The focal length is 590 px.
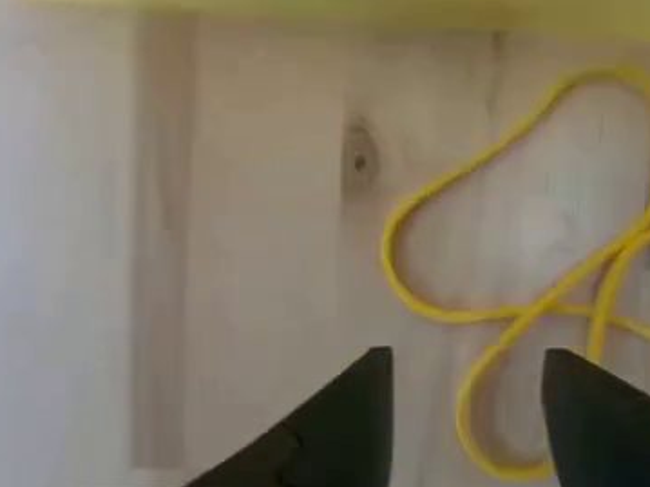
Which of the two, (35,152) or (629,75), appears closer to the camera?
(629,75)

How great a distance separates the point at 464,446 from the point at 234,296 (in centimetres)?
5.8

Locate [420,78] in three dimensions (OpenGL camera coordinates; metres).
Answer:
(0.020, 0.034, -0.121)

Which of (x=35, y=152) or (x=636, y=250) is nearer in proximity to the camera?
(x=636, y=250)

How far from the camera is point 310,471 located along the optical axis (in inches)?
2.43

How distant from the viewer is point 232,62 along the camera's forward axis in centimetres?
12.8

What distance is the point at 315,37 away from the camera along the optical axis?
0.125 meters

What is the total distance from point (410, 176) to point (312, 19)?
1.50 inches

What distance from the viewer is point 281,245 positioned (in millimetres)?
126

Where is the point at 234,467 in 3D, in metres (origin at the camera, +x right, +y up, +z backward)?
(-0.010, -0.024, -0.064)

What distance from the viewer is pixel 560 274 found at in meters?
0.116

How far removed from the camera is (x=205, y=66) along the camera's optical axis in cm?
12.9

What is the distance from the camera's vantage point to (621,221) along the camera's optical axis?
114mm

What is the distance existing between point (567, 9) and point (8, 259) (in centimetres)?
12.7

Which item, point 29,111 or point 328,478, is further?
point 29,111

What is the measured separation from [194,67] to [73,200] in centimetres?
3.8

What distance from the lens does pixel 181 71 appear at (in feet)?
0.425

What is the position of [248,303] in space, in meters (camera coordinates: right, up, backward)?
(-0.015, -0.013, -0.127)

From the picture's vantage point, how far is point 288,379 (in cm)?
12.5

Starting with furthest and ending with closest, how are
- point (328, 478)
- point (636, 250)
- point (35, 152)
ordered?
point (35, 152) → point (636, 250) → point (328, 478)

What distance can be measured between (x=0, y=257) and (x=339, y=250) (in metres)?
0.072

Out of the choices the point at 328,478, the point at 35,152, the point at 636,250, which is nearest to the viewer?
the point at 328,478
